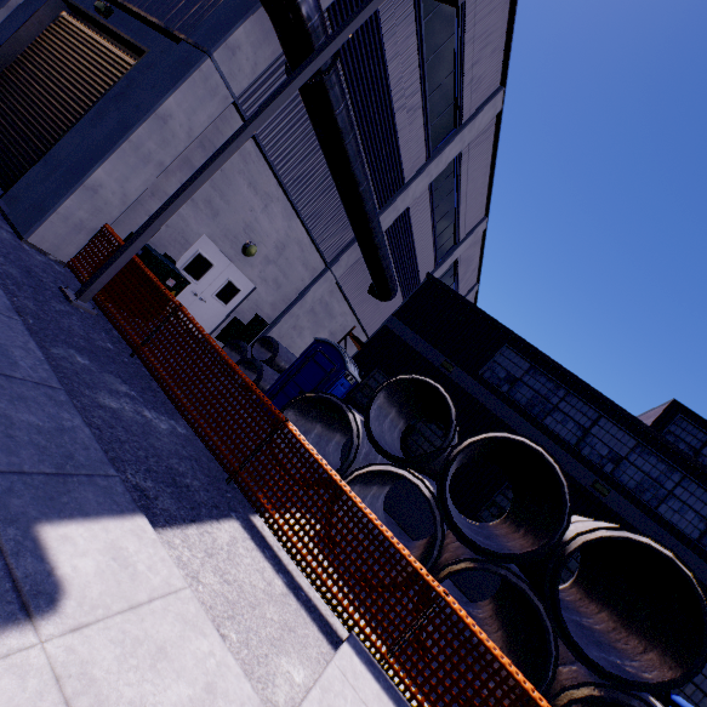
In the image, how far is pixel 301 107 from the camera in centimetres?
1008

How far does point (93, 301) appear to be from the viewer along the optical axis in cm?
743

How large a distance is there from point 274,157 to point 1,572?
414 inches

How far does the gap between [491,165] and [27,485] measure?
856 inches

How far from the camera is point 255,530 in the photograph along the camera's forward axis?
5.08 m

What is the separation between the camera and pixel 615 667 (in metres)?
5.44

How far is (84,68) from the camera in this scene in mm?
9648

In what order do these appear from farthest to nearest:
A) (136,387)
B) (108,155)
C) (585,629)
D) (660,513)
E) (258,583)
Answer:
(660,513), (108,155), (585,629), (136,387), (258,583)

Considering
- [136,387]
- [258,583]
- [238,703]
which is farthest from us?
[136,387]

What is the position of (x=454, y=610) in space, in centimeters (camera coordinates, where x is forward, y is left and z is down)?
(439, -115, 296)

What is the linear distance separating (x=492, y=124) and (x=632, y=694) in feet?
62.8

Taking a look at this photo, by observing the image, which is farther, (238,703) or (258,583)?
(258,583)

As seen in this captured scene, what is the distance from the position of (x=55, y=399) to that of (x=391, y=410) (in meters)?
8.06

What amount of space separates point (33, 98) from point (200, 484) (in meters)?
11.2

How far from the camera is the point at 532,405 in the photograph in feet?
44.0

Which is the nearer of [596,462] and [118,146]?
[118,146]

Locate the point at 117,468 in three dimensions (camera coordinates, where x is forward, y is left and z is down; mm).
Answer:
(3899, 2436, 1191)

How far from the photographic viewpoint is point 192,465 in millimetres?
5223

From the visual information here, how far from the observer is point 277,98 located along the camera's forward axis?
23.7 feet

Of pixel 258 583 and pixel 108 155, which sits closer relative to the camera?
pixel 258 583

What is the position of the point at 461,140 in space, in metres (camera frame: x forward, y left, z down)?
(15.98, -4.31, -8.53)

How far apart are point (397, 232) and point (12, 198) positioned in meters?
13.1

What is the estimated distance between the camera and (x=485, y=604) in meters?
9.96
